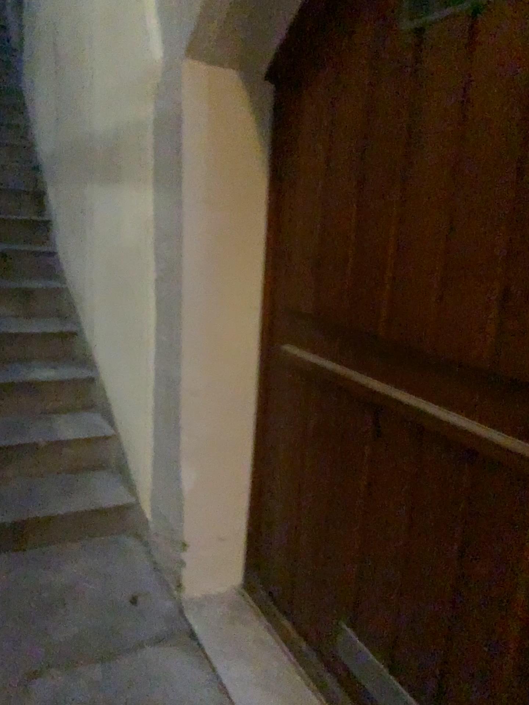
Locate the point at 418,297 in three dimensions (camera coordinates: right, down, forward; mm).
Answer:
(322, -98, 1220)

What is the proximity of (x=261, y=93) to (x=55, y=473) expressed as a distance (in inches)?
68.3

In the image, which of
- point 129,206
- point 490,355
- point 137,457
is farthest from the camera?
point 137,457

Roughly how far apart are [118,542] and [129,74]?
173 cm

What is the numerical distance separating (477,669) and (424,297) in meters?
0.72

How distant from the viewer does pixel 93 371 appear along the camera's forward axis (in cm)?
283

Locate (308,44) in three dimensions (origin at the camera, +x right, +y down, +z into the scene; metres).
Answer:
(0.12, -0.80, 1.57)

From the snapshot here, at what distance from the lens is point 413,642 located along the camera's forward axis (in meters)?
1.27

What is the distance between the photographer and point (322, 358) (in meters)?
1.56

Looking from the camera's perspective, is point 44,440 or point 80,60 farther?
point 80,60

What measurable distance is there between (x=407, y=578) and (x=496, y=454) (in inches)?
15.7

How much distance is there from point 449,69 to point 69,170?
246 centimetres

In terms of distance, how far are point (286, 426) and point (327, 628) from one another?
548 mm

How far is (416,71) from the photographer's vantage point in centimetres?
120

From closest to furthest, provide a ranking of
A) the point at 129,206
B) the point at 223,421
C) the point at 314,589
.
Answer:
the point at 314,589 < the point at 223,421 < the point at 129,206

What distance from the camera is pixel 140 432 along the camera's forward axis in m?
2.27

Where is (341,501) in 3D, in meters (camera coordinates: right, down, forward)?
(0.20, 0.40, 1.49)

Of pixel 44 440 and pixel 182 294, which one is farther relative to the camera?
pixel 44 440

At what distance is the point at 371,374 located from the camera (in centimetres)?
138

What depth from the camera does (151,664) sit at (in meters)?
1.71

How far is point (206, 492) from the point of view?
1.92m

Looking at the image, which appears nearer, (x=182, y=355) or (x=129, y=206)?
(x=182, y=355)

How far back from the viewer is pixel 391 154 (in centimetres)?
127
